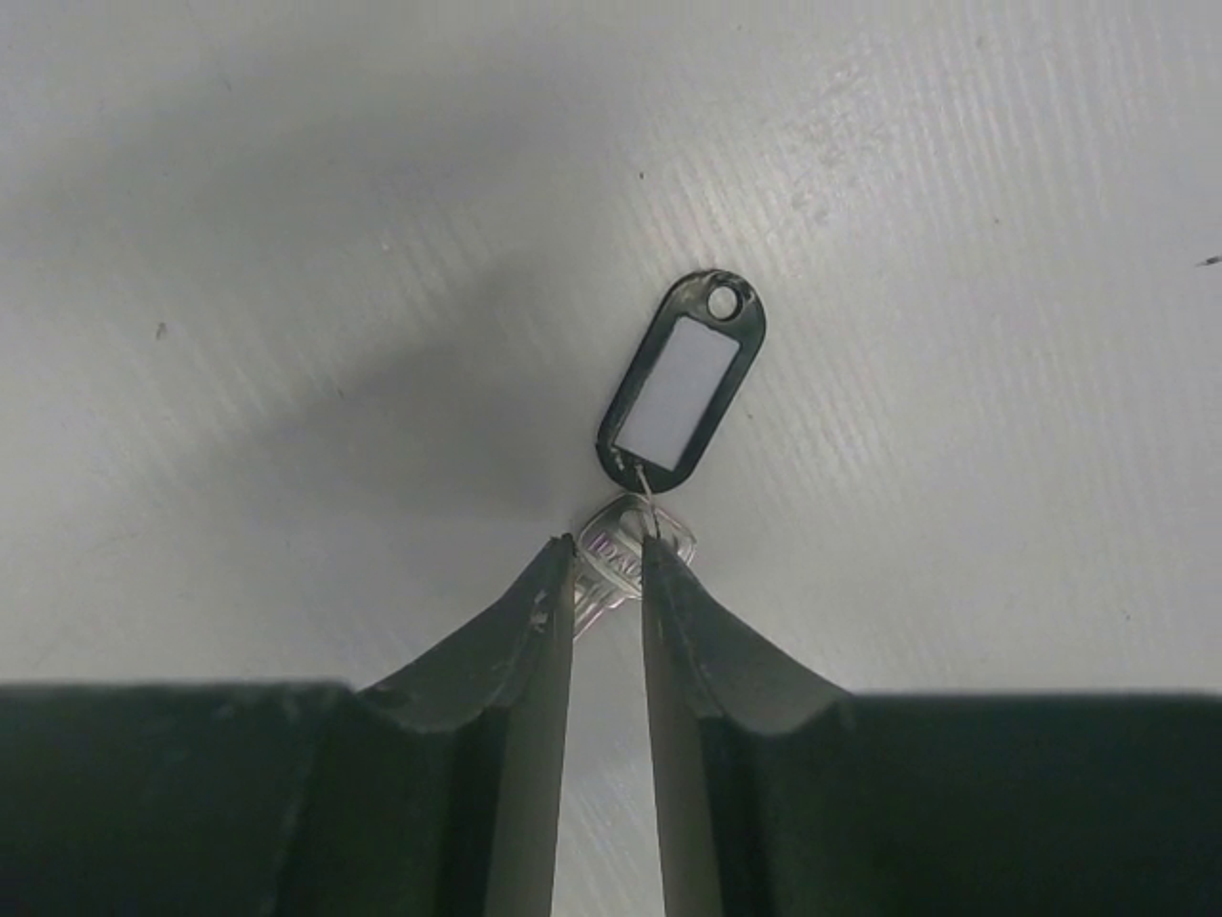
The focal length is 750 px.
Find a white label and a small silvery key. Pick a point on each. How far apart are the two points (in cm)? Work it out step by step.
White label: pixel (678, 392), depth ≈ 15.3 cm
Small silvery key: pixel (621, 541), depth ≈ 16.1 cm
Gap in the image plane ≈ 3.3 cm
Depth gap = 16.1 - 15.3 = 0.8 cm
Distance = √(gap in the image plane² + depth gap²) = √(3.3² + 0.8²) = 3.4 cm
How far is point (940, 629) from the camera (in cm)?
17.2
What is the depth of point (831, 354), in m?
0.152
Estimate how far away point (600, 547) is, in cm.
16.1
